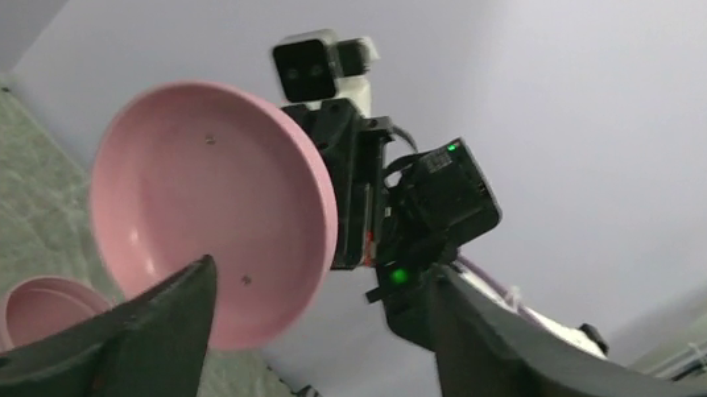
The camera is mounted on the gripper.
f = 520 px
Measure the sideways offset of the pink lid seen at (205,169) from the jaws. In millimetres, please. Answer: About 54 mm left, I think.
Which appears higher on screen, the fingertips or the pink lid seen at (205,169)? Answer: The pink lid seen at (205,169) is higher in the shot.
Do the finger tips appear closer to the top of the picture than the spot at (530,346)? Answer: Yes.
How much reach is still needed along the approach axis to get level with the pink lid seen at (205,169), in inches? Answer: 2.9 in ahead.
